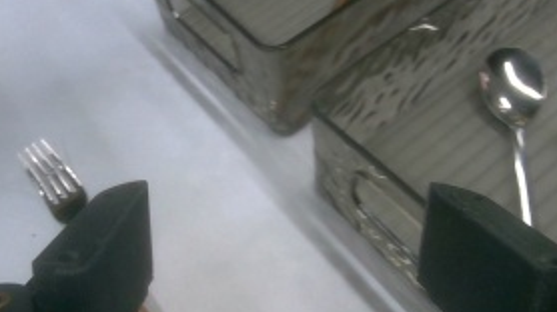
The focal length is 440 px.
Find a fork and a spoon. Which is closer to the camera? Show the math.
Fork: at (51, 173), depth ≈ 28.1 cm
Spoon: at (513, 85), depth ≈ 24.4 cm
Compare the depths: 24.4 < 28.1
Answer: spoon
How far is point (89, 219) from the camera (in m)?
0.081
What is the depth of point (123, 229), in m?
0.079
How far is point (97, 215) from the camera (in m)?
0.082
